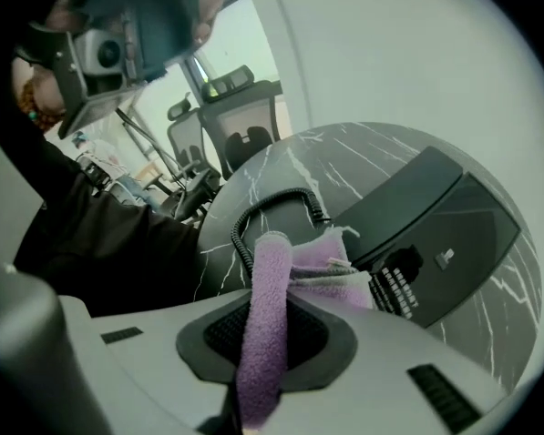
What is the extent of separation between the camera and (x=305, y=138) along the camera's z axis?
1.367 feet

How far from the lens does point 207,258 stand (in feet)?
0.690

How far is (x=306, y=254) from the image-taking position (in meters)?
0.111

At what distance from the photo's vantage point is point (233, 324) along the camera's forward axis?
6.8 centimetres

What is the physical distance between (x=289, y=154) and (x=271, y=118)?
2.008ft

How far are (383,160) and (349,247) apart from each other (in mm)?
270

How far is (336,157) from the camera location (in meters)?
0.295

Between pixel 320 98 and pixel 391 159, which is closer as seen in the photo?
pixel 391 159

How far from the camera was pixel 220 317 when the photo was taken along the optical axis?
0.059m

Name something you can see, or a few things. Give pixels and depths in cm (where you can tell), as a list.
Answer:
- black desk phone (435,231)
- fluffy purple cloth (263,336): 7.1 cm

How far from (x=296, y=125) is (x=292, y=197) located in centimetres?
71.0

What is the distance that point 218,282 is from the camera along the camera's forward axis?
177 mm

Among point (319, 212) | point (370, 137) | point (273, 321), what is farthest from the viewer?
point (370, 137)

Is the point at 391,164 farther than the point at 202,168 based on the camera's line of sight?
No

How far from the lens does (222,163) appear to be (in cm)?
92.5

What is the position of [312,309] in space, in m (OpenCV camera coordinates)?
(0.023, 0.052, 0.067)

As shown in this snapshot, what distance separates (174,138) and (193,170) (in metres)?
0.597

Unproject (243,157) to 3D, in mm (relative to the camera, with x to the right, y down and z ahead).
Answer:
(-195, -417, 909)
